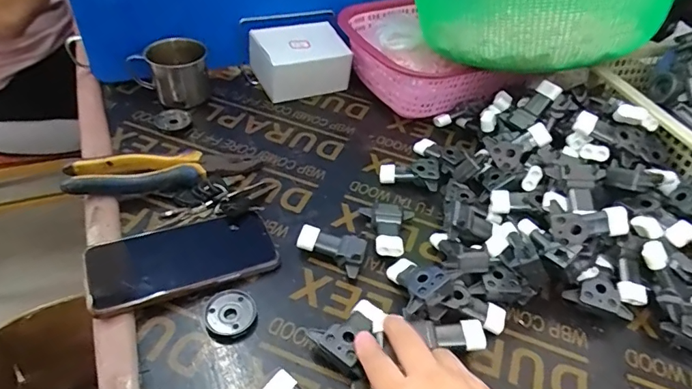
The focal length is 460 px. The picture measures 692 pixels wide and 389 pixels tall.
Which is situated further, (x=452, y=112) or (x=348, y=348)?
(x=452, y=112)

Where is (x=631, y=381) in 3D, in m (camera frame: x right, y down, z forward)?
(0.242, 0.159, 0.391)

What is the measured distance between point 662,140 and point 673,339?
0.217 m

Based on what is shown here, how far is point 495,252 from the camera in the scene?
17.63 inches

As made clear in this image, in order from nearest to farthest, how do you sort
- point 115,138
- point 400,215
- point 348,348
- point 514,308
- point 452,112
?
point 348,348 < point 514,308 < point 400,215 < point 115,138 < point 452,112

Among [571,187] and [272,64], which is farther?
[272,64]

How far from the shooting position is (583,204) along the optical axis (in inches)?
17.58

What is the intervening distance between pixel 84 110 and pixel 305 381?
45.8 cm

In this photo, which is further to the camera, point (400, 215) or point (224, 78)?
point (224, 78)

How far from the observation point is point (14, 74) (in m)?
0.820

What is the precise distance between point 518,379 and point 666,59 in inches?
16.59

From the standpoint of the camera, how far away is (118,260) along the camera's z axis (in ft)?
1.369

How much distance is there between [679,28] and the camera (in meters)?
0.610

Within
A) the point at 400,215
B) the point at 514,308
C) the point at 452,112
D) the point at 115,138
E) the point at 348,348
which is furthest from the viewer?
the point at 452,112

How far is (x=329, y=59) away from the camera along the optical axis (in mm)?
632

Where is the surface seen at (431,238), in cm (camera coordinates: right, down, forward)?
(8.8, 4.5, 47.3)

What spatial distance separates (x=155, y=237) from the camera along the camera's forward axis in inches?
17.24

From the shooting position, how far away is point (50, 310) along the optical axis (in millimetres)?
576

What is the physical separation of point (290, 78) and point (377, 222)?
0.832ft

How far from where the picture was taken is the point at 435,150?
22.84 inches

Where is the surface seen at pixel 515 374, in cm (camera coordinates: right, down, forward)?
(14.2, 15.1, 38.7)

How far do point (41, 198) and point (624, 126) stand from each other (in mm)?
1072

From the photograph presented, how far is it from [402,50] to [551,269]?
34.2 centimetres
